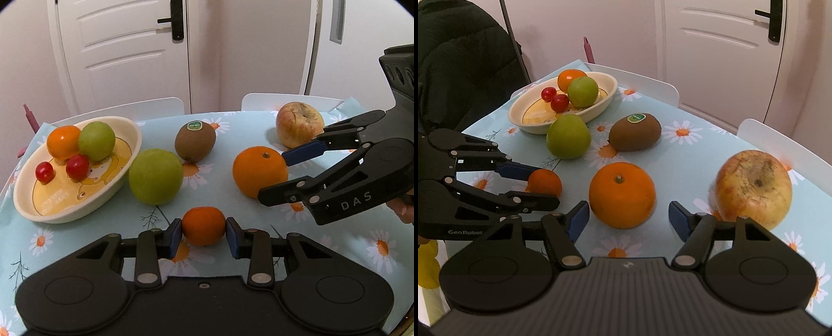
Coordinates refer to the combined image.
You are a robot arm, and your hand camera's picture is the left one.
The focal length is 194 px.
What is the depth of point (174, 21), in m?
0.774
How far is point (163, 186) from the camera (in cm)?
16.8
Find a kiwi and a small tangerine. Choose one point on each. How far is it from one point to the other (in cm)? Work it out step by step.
Kiwi: pixel (196, 140), depth ≈ 22.0 cm
Small tangerine: pixel (204, 225), depth ≈ 13.5 cm
Gap across the image ≈ 7.8 cm
Depth gap = 22.0 - 13.5 = 8.5 cm
Total distance = √(gap across the image² + depth gap²) = √(7.8² + 8.5²) = 11.5 cm
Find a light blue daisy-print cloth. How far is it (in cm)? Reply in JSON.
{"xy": [254, 215], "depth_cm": 18.1}
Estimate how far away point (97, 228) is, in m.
0.170
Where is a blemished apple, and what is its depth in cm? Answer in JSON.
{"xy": [300, 123], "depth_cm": 21.6}
